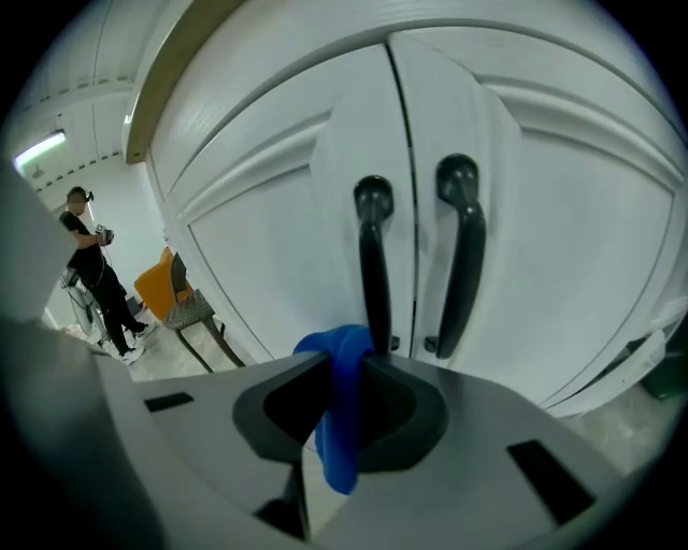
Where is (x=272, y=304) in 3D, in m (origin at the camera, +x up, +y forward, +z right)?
(-0.036, 0.167, -0.080)

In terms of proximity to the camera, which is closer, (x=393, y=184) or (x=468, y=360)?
(x=393, y=184)

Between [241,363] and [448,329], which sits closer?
[448,329]

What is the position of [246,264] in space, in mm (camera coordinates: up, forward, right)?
(7, 145, -97)

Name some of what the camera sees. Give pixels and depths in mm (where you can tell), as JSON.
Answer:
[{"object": "white cabinet doors", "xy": [268, 237], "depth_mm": 115}, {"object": "blue cloth", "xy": [339, 431]}]

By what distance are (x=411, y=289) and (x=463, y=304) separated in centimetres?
3.5

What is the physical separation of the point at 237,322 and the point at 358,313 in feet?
0.796

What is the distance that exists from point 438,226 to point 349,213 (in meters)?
0.045

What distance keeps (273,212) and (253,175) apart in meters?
0.028

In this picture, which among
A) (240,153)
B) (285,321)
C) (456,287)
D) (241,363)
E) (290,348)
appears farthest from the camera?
(241,363)

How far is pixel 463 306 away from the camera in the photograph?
0.062 meters

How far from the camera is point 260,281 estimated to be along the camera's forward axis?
5.99 inches

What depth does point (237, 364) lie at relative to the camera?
415mm

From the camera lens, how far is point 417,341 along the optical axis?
4.62 inches

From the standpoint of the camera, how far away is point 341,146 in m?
0.065

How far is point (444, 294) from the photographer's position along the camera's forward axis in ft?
0.285

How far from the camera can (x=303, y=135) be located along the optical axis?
67 millimetres

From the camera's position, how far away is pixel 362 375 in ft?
0.309
